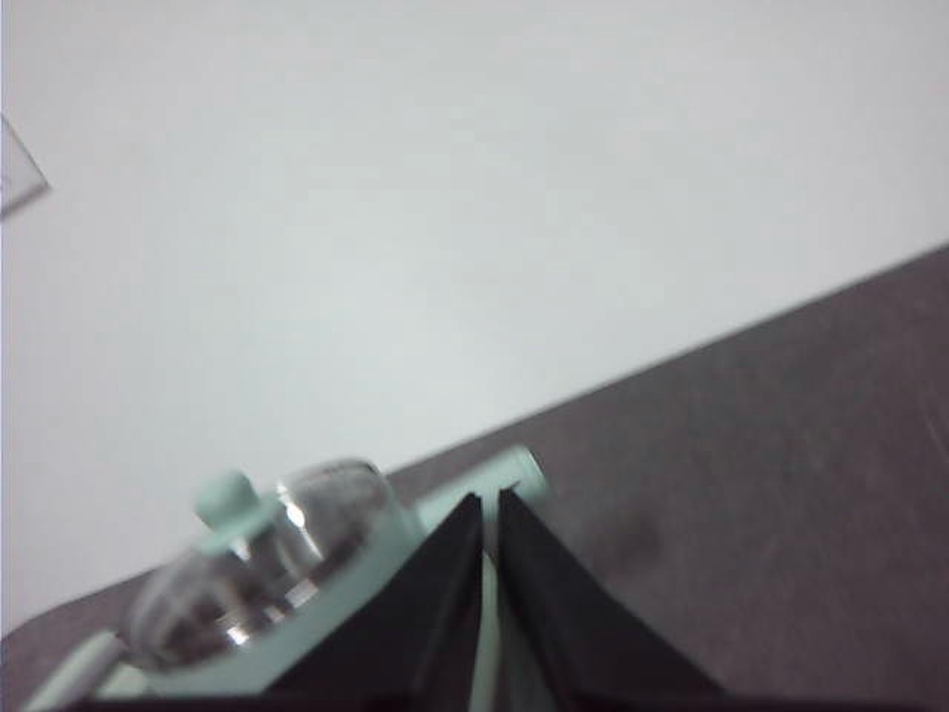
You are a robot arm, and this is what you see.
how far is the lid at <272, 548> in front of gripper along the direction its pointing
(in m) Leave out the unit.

0.204

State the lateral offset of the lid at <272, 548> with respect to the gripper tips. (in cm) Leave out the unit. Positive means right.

-11.9

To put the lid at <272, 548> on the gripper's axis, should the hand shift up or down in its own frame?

down

